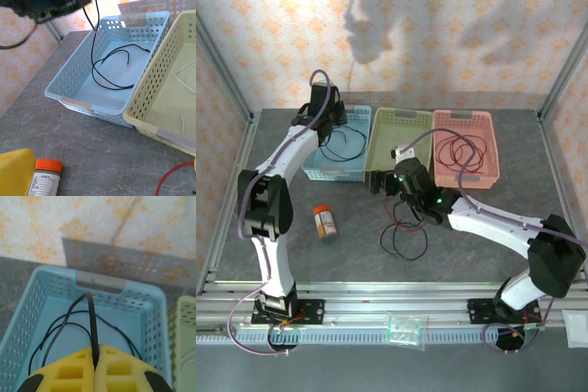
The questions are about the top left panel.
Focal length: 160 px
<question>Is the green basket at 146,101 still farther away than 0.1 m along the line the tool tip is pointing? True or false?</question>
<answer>true</answer>
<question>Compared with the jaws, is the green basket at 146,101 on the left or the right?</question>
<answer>right</answer>
